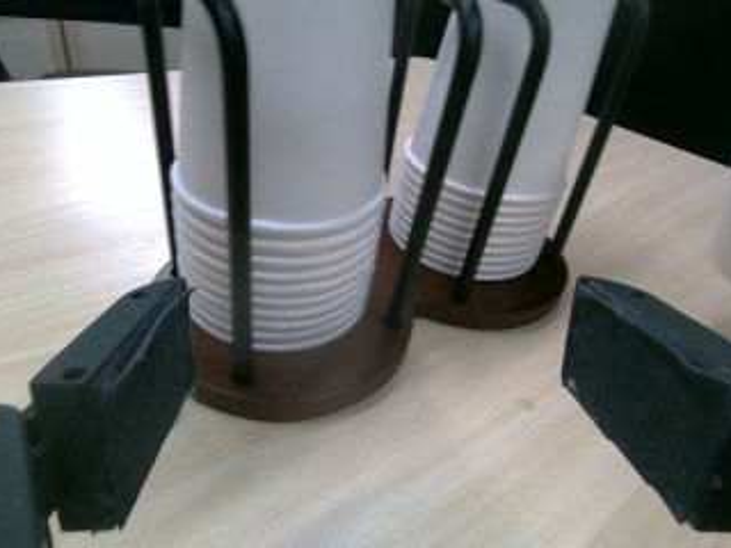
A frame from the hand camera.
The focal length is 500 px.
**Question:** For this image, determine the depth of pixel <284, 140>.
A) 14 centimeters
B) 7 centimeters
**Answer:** A)

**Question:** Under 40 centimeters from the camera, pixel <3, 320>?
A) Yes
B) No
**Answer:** A)

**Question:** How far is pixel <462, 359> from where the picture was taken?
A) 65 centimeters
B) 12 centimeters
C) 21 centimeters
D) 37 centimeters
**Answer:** C)

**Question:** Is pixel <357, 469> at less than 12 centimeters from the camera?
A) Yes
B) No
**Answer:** B)

